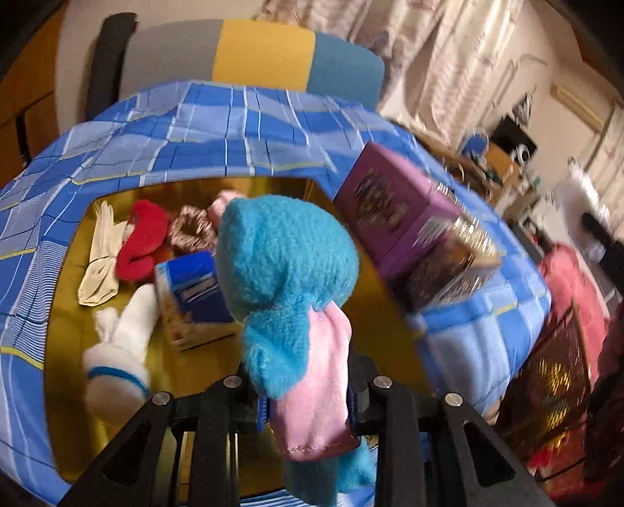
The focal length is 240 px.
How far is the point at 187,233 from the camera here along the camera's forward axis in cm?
22.8

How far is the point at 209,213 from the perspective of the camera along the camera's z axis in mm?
228

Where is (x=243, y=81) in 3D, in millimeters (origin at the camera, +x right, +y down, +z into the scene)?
(-238, -719, 666)

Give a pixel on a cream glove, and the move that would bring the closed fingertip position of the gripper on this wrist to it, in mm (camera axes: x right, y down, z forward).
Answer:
[100,257], offset (-201, -49, 39)

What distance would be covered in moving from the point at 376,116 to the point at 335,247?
2.761ft

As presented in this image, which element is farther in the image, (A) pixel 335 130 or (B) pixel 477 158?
(B) pixel 477 158

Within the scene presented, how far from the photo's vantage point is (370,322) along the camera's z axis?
20.9 cm

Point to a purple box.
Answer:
(406, 222)

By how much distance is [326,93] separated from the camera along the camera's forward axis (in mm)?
812

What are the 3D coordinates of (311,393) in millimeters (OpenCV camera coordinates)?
(2, 42, 75)

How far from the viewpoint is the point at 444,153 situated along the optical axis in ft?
3.165

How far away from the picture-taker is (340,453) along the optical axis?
0.217 ft

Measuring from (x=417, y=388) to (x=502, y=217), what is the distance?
2.872m

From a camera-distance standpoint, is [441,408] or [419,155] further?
[419,155]

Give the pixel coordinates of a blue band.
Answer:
(118, 373)

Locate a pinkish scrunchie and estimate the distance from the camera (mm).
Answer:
[191,230], 228 mm

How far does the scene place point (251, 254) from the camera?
0.084m

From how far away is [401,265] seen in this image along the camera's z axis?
221 mm

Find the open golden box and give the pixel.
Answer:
(66, 312)

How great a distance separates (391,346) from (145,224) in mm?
249

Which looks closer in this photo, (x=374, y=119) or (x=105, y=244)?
(x=105, y=244)

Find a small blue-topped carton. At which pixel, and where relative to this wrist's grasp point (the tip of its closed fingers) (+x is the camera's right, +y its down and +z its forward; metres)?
(195, 293), offset (-0.084, -0.019, 0.038)

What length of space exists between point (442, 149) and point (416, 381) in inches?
51.36
